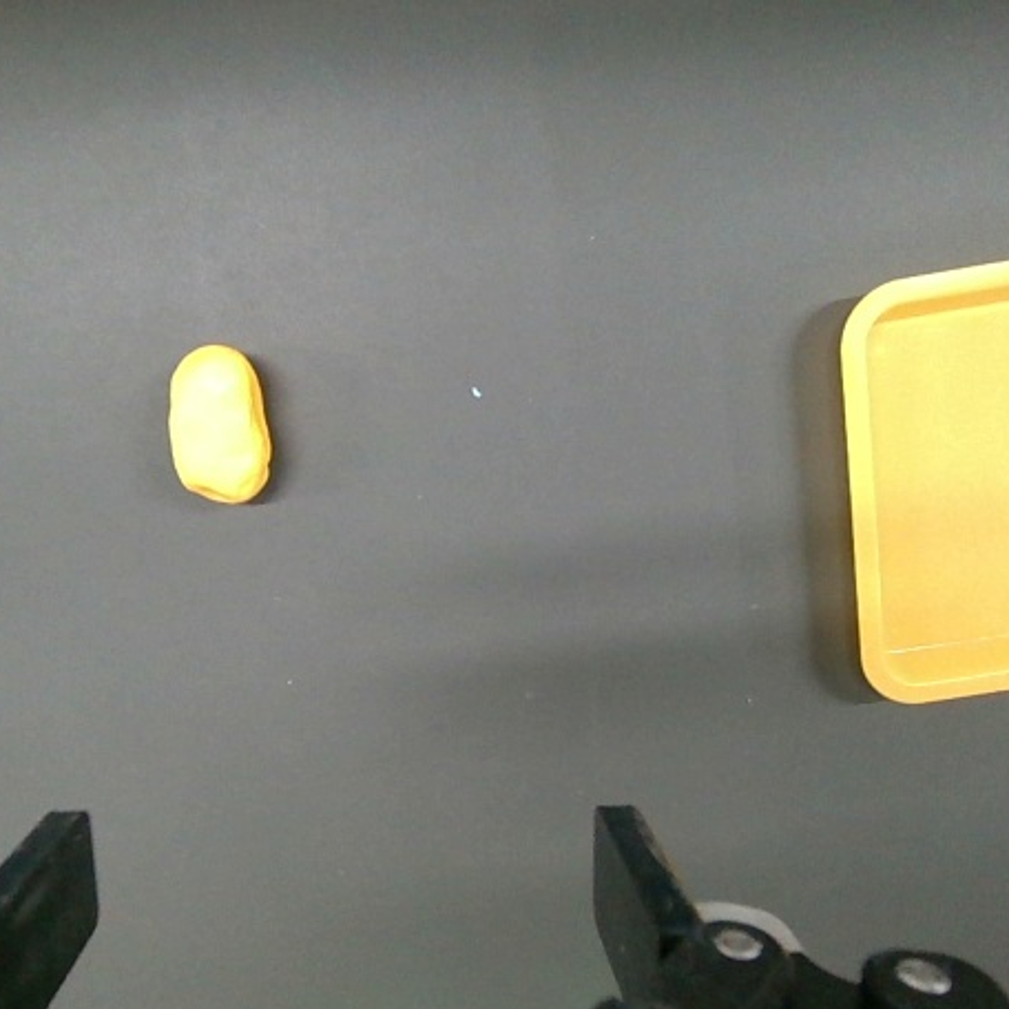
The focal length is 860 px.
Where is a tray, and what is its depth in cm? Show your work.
Location: (972, 366)
Opposite edges: (969, 269), (994, 691)
Span in the image = √((994 − 969)² + (691 − 269)²) = 423 px
Real span ≈ 26.0 cm
Depth = focal length × real span / span in the image = 860 × 26.0 / 423 = 52.9 cm
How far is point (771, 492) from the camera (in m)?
0.538
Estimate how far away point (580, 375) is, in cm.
52.5
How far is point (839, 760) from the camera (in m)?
0.573
